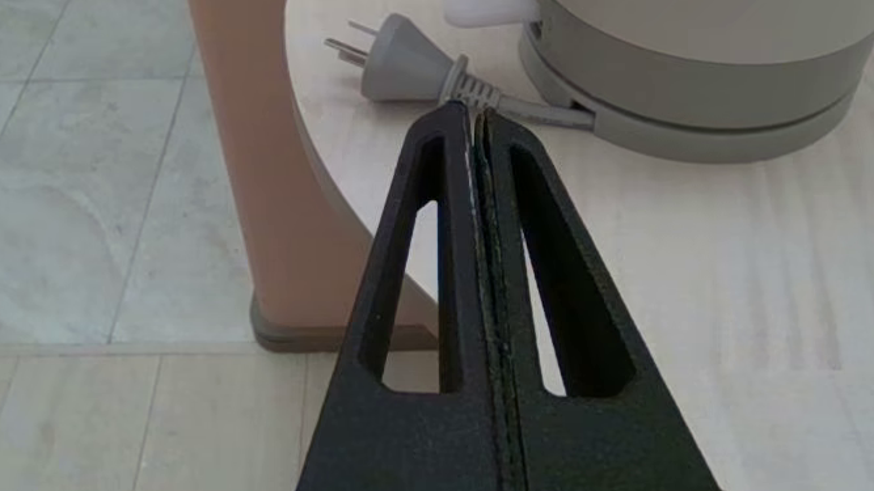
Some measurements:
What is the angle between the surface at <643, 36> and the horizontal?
approx. 86 degrees
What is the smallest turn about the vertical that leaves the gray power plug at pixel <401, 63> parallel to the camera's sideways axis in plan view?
approx. 7 degrees
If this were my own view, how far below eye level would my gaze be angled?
approx. 49 degrees
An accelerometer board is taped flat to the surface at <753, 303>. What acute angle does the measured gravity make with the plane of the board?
approx. 90 degrees
